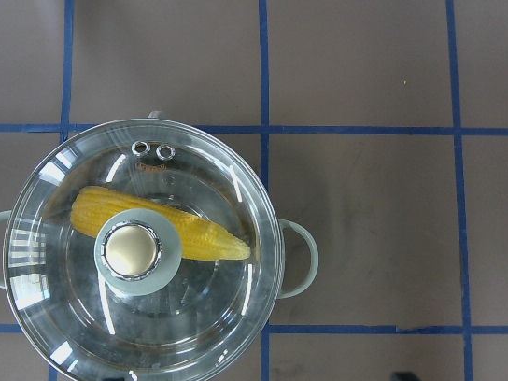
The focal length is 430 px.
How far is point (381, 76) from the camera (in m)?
0.529
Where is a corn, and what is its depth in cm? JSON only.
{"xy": [191, 234], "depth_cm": 42.4}
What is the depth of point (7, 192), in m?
0.515
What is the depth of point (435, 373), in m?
0.499
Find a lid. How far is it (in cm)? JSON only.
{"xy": [131, 249], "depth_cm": 31.7}
